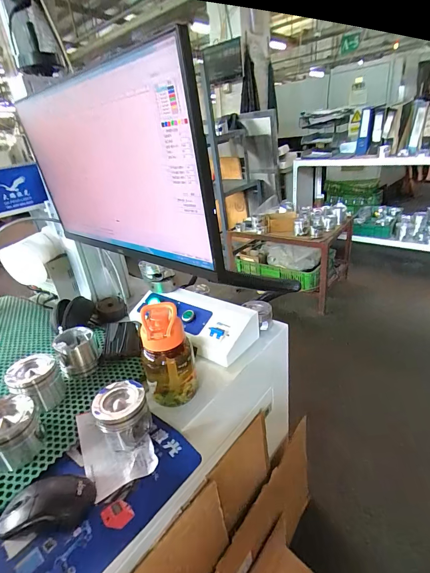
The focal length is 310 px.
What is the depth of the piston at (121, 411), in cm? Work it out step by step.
Edge pixels: (120, 381), (120, 451)
True size: about 11.2 cm
Size in pixels = 451 - 381 = 70 px
Distance from the camera = focal length * true size / size in pixels = 310 * 11.2 / 70 = 49.6 cm
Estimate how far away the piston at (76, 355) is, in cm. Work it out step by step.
Edge pixels: (76, 327), (76, 378)
True size: about 10.4 cm
Size in pixels = 378 - 327 = 51 px
Distance from the camera = focal length * true size / size in pixels = 310 * 10.4 / 51 = 63.2 cm
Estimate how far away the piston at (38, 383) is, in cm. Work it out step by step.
Edge pixels: (4, 382), (64, 382)
True size: about 10.7 cm
Size in pixels = 64 - 4 = 60 px
Distance from the camera = focal length * true size / size in pixels = 310 * 10.7 / 60 = 55.3 cm
